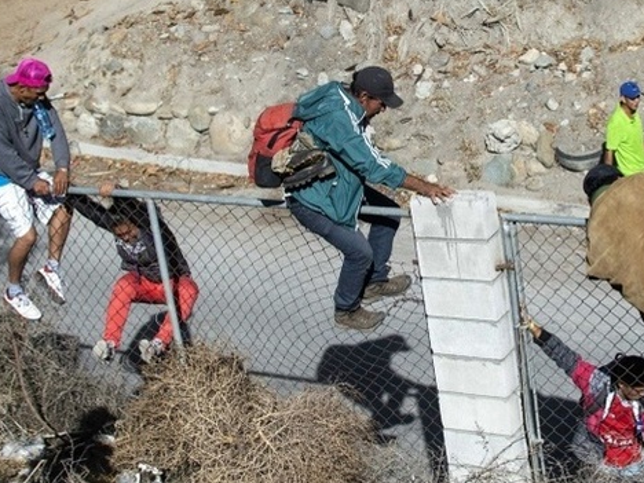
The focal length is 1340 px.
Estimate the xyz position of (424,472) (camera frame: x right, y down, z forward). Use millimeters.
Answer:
(562, 1268, 7373)

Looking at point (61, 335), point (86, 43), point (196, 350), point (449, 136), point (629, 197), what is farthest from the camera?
point (86, 43)

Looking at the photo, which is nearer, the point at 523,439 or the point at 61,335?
the point at 523,439

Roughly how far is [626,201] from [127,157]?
9740 mm

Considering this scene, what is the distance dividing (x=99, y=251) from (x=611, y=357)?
4260 mm

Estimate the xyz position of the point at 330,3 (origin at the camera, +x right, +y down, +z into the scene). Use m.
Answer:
(0.10, -2.75, 15.41)

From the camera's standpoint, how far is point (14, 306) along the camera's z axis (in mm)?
8745

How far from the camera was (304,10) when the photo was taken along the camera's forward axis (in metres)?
15.7

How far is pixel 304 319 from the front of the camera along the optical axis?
9.68 meters

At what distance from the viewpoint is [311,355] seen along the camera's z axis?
9324 millimetres

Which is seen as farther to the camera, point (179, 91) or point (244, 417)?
point (179, 91)

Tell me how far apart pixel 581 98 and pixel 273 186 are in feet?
22.2

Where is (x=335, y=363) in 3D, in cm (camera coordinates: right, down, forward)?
(9, 84, 917)

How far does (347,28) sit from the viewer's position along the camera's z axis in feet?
50.1

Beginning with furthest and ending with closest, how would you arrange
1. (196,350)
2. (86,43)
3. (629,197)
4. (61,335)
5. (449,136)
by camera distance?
(86,43) → (449,136) → (61,335) → (196,350) → (629,197)

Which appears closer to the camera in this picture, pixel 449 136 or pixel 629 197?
pixel 629 197

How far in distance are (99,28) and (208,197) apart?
9978 millimetres

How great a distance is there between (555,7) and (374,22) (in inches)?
81.2

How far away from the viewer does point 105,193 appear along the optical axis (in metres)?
7.87

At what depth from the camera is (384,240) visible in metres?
8.13

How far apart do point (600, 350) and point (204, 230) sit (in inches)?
148

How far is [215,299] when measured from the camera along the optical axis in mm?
10129

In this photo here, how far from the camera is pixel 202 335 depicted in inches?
350
